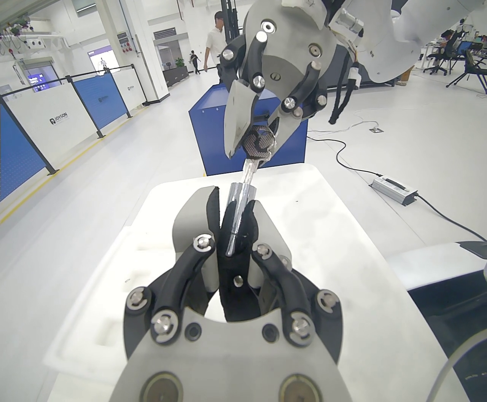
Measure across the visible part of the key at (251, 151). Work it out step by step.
Actual span ≈ 2.1 cm
Opposite edges: (242, 146), (266, 161)
Apparent span = √((266 − 242)² + (161 − 146)²) = 28 px
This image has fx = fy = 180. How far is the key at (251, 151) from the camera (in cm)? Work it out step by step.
Depth = focal length × actual span / apparent span = 180 × 2.1 / 28 = 13.5 cm
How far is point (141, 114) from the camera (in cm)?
489.4
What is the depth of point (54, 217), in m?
1.747
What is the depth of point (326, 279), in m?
0.330
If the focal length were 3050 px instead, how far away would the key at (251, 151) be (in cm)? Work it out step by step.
Depth = focal length × actual span / apparent span = 3050 × 2.1 / 28 = 228.8 cm
